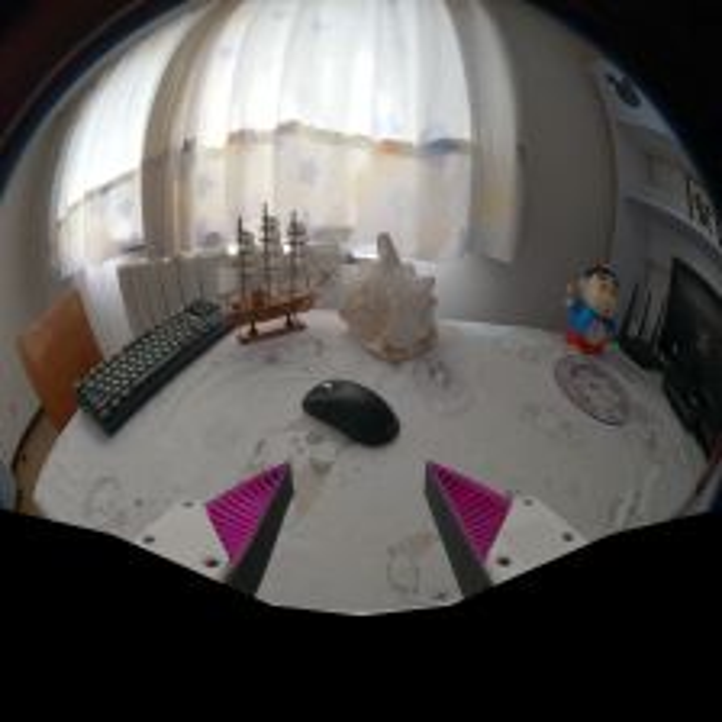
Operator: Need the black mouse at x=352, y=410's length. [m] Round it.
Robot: close to 0.12m
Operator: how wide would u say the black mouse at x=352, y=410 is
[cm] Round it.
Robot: Approximately 6cm.
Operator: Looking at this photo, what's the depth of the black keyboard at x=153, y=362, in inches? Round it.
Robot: Looks like 14in.
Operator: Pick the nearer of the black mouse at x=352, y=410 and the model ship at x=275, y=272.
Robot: Going with the black mouse.
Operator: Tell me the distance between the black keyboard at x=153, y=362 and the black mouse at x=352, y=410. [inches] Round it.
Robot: approx 12in
